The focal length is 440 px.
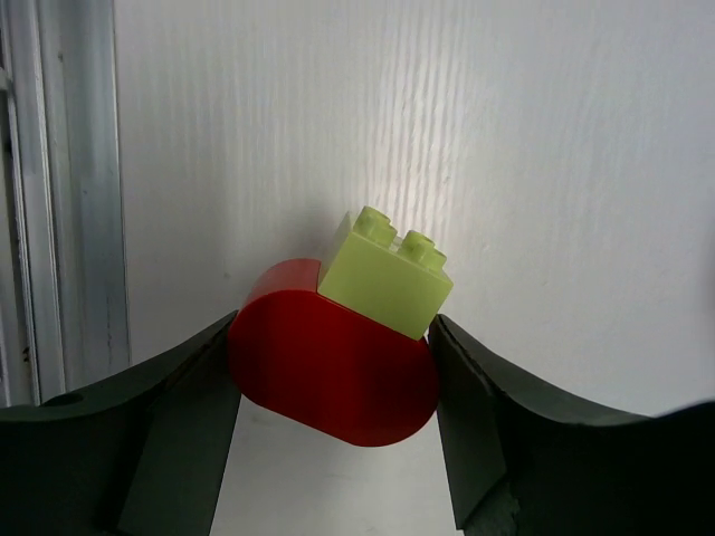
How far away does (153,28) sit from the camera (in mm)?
168

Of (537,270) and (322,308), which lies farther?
(537,270)

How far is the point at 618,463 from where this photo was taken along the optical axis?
0.048m

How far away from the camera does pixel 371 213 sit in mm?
120

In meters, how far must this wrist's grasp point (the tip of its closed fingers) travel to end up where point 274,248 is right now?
0.056

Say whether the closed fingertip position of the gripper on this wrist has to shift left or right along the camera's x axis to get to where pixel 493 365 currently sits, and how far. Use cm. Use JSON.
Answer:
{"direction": "right", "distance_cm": 3.7}

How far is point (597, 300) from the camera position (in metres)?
0.211

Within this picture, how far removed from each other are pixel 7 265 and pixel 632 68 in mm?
280

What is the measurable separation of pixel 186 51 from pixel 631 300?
231 millimetres

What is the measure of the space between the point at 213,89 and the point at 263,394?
12.3 centimetres

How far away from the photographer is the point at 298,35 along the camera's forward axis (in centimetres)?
17.5

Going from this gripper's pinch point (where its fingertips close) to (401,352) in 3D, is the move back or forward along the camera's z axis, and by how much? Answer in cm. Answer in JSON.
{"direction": "back", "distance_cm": 2.9}

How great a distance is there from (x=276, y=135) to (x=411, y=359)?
11.1cm

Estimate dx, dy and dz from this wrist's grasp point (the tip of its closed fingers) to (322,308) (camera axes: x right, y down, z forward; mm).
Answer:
(-3, -8, -33)

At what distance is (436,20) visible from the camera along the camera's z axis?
0.592ft

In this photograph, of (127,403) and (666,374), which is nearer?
(127,403)

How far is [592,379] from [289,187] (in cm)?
17.5

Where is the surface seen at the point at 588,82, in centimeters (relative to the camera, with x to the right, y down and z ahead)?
(10.3, -8.6, 19.3)

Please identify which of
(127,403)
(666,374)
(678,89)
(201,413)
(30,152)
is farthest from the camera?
(666,374)

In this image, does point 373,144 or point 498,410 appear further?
point 373,144

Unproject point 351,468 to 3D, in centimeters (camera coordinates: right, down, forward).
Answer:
(-0.3, 9.3, 21.0)

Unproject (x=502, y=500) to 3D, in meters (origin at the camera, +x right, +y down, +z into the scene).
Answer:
(0.026, 0.040, 0.077)

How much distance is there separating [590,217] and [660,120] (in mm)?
54

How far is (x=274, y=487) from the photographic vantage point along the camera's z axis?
207 mm

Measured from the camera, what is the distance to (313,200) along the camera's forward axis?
187mm

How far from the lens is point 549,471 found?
2.31 inches

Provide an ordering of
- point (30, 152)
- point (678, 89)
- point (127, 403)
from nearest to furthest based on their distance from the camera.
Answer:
point (127, 403)
point (30, 152)
point (678, 89)
